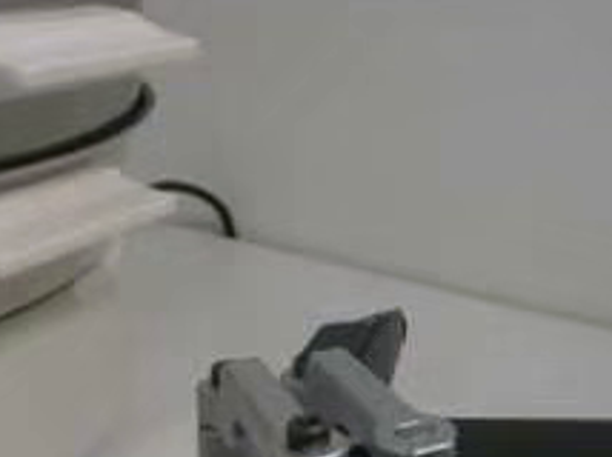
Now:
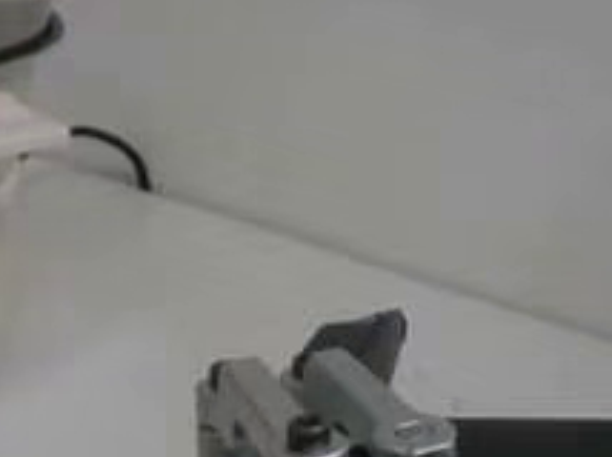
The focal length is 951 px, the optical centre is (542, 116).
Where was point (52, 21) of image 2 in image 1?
[144, 91]
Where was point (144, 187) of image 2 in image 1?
[229, 234]
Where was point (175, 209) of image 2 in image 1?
[257, 253]
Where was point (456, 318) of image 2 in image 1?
[550, 342]
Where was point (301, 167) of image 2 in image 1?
[382, 202]
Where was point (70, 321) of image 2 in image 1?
[180, 377]
